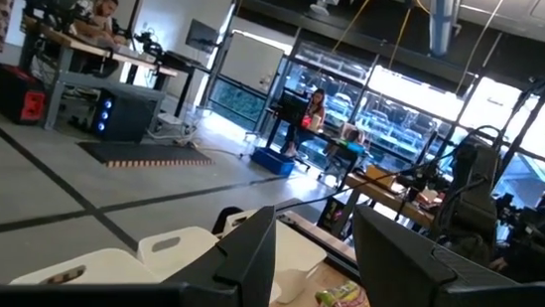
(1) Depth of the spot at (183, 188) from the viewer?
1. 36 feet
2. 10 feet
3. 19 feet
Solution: 2
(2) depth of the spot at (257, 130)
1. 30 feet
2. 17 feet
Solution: 2
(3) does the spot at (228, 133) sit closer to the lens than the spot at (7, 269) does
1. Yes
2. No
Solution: 2
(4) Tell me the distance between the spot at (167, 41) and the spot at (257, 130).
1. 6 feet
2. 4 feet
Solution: 1
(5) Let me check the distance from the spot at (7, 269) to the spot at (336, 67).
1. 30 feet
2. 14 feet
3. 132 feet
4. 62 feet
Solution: 2
